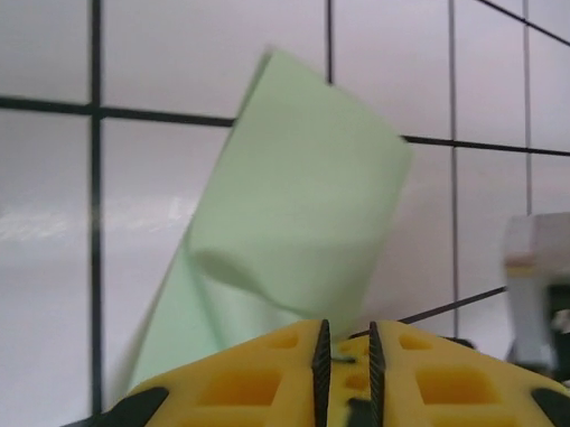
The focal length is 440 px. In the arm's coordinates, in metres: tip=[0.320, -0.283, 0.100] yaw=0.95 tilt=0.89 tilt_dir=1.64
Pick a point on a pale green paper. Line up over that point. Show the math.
Pale green paper: pixel (282, 242)
Spot straight below the gripper: (176, 283)
Gap right in the image ~ 0.046 m
Gap up in the image ~ 0.012 m
Image right, in the arm's axes = (cos(yaw), sin(yaw)) = (cos(0.95), sin(0.95)) = (0.582, 0.813)
Image up, in the arm's axes = (-sin(yaw), cos(yaw)) = (-0.813, 0.582)
Move = gap right * image right + gap up * image up = 0.046 * (0.582, 0.813) + 0.012 * (-0.813, 0.582) = (0.017, 0.044) m
Goal = tip + move = (0.320, -0.283) + (0.017, 0.044) = (0.337, -0.239) m
Length of the move = sqrt(0.017**2 + 0.044**2) = 0.047 m
Lined up before moving (within 0.02 m)? 0.047 >= 0.02, so no
